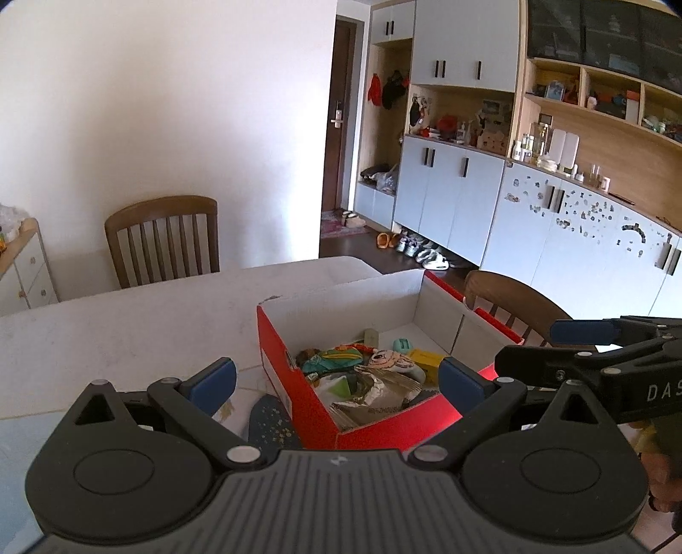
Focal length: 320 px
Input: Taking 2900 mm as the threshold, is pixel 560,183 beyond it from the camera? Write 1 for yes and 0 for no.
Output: 0
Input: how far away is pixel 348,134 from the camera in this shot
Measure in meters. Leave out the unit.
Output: 2.973
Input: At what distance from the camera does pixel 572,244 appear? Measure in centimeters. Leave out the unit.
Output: 147.9
